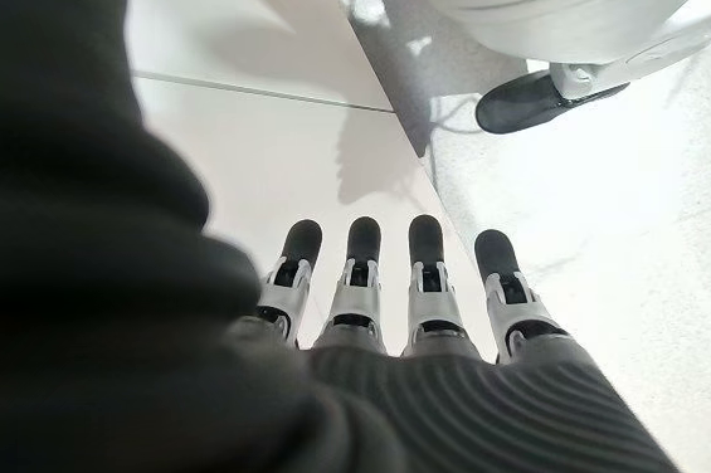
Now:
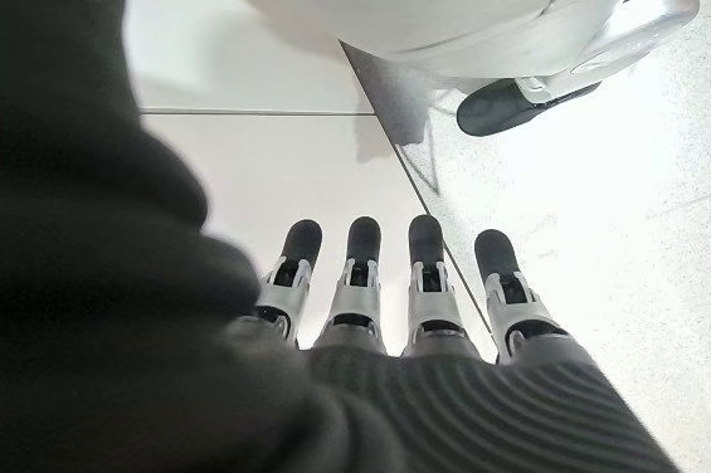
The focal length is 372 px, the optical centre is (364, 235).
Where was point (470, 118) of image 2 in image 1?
[489, 115]
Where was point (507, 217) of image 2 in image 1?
[530, 218]
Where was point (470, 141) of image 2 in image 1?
[489, 140]
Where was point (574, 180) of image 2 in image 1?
[601, 180]
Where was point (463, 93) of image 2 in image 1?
[483, 91]
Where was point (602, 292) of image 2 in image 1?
[632, 298]
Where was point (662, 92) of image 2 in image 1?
[694, 87]
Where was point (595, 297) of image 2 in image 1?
[626, 304]
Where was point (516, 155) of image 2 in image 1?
[539, 154]
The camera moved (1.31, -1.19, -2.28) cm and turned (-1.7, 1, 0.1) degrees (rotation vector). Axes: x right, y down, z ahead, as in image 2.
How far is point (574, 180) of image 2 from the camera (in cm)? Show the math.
Same point in image 1: (601, 180)
Lens distortion: small
With the camera's turn undone = (601, 180) rotated by (1.7, -1, -0.1) degrees = (593, 169)
Parallax in x = 593 - 574 = 19 px
Pixels from centre = 593 - 364 = 229 px
Depth = (focal length * move right - pixels from centre * move ahead) / parallax = (372 * 1.31 - 229 * (-2.28)) / 19 = (487.32 - (-522.12)) / 19 = 1009.44 / 19 = 53.1 cm
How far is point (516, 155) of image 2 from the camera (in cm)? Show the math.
Same point in image 1: (539, 154)
Lens distortion: small
With the camera's turn undone = (539, 154) rotated by (1.7, -1, -0.1) degrees = (532, 143)
Parallax in x = 532 - 516 = 16 px
Pixels from centre = 532 - 364 = 168 px
Depth = (focal length * move right - pixels from centre * move ahead) / parallax = (372 * 1.31 - 168 * (-2.28)) / 16 = (487.32 - (-383.04)) / 16 = 870.36 / 16 = 54.4 cm
